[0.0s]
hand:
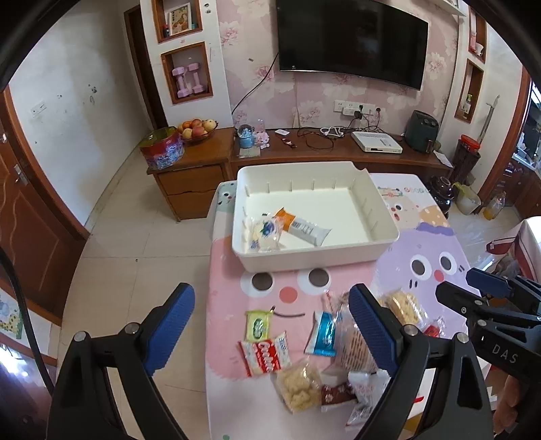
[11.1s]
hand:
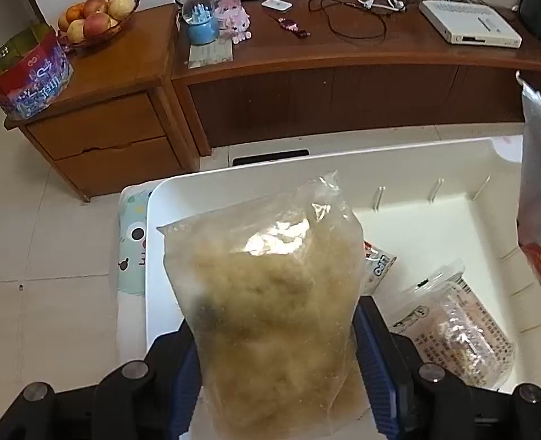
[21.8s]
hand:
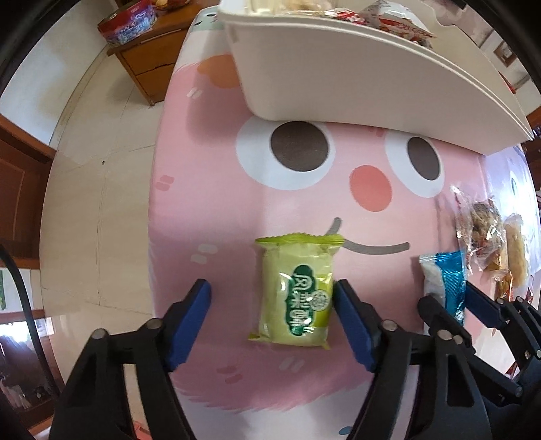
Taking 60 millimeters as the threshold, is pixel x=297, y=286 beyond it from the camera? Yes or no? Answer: Yes.
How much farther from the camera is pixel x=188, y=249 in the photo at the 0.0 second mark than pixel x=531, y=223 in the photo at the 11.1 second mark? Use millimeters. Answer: 1119 millimeters.
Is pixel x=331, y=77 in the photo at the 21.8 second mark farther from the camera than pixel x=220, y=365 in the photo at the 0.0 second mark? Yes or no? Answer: No.
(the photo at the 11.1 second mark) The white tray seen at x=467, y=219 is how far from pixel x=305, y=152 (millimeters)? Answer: 889 millimeters.
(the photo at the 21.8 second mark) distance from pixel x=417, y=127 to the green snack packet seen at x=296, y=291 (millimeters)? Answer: 152 millimeters.
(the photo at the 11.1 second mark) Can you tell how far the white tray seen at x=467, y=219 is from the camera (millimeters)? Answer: 301 millimeters.
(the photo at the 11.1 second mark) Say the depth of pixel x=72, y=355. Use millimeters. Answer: 895 millimeters.
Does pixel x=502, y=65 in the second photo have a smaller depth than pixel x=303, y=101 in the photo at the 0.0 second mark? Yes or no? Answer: Yes.
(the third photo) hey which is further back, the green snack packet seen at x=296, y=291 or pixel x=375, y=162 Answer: Pixel x=375, y=162.
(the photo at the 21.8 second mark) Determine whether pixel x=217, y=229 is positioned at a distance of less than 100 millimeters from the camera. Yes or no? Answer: No.
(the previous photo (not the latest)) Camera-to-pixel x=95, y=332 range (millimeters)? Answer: 926 millimeters.
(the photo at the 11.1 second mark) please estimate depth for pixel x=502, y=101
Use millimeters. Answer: 1034 millimeters.
